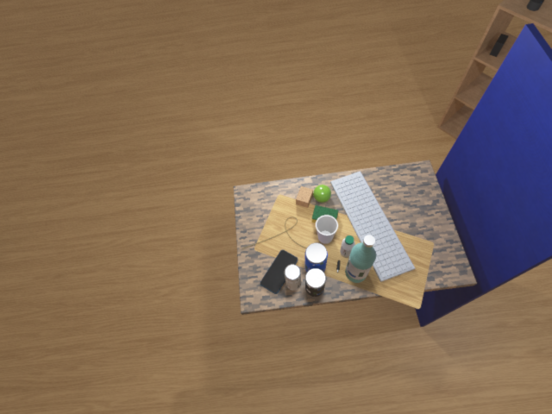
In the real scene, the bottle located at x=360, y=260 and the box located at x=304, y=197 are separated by 0.39 m, point to point.
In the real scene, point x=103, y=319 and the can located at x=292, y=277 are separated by 1.61 m, point to point.
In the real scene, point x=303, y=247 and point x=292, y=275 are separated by 0.20 m, point to point.
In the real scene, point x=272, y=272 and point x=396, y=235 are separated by 0.47 m, point to point.
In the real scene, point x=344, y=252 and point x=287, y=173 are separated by 1.40 m, point to point.
